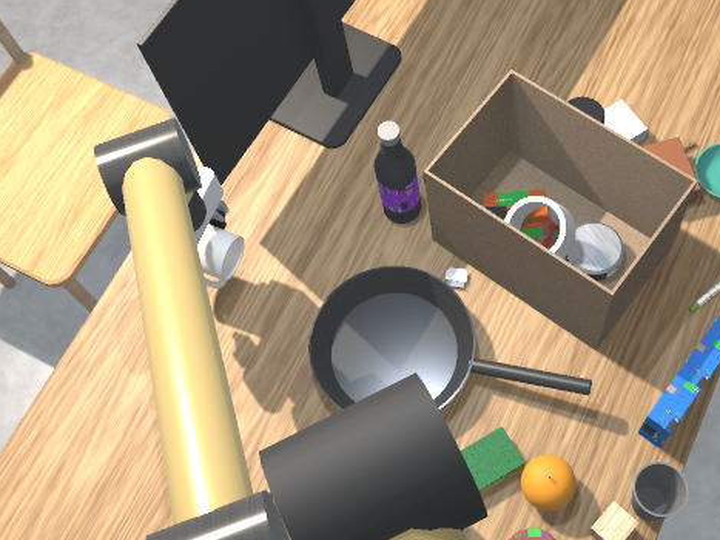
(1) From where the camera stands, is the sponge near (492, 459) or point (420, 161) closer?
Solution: sponge near (492, 459)
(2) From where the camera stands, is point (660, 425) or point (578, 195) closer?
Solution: point (660, 425)
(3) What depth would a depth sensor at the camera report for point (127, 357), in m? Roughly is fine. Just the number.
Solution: 1.5
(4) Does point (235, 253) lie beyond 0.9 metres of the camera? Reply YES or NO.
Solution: YES
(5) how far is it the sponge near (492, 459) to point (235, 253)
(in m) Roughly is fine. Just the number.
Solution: 0.5
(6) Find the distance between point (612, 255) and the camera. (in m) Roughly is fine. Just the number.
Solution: 1.4
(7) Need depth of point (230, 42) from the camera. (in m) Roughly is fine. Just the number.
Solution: 1.3
